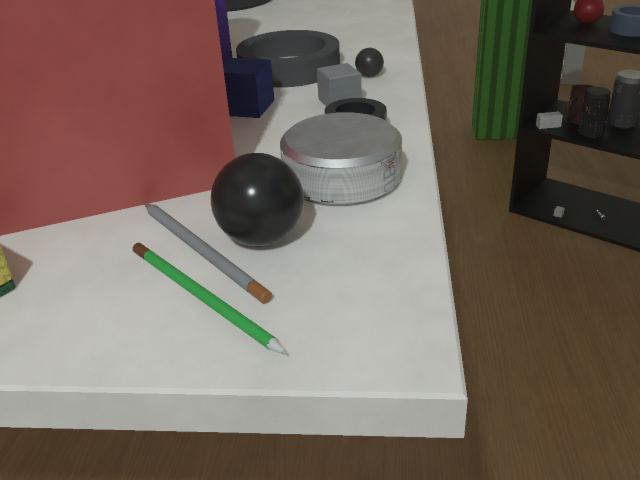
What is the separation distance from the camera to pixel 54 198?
1.513 feet

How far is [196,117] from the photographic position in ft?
1.535

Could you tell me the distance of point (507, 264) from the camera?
72.98 inches

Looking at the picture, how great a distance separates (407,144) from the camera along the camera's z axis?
1.790ft

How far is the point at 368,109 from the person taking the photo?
57.2 cm

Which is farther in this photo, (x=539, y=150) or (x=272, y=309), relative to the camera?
(x=539, y=150)

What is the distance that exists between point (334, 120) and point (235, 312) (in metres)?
0.192

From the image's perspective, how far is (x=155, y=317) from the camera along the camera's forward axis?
0.381 m

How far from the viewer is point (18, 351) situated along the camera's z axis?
0.363 meters

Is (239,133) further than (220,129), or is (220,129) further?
(239,133)

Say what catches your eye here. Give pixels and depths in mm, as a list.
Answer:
- pen [210, 254]: 417 mm
- ball [257, 199]: 398 mm

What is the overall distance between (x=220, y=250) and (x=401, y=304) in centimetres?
12.2

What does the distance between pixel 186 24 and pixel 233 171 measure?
4.10 inches

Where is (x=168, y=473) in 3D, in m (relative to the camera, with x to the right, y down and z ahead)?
(-0.290, 0.447, 1.339)

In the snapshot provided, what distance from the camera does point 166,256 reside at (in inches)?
16.95

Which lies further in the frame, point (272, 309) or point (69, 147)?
point (69, 147)

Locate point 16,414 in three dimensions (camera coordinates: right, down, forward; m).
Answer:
(-0.152, 0.088, 0.351)

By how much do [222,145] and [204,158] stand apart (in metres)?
0.015
